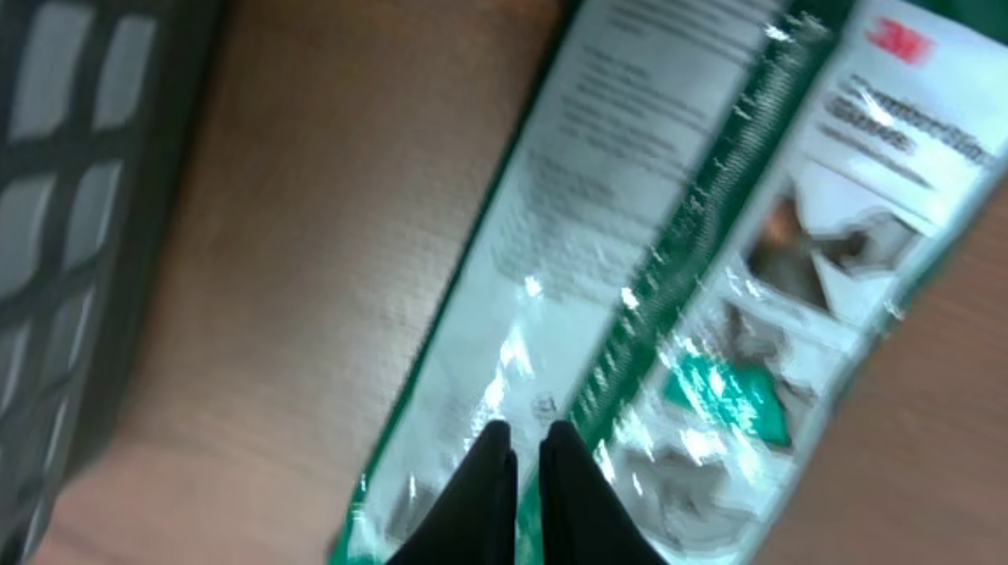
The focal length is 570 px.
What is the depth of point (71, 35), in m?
0.112
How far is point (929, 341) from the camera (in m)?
0.188
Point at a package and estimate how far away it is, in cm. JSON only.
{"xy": [801, 92], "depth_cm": 16.0}
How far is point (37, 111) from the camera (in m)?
0.111
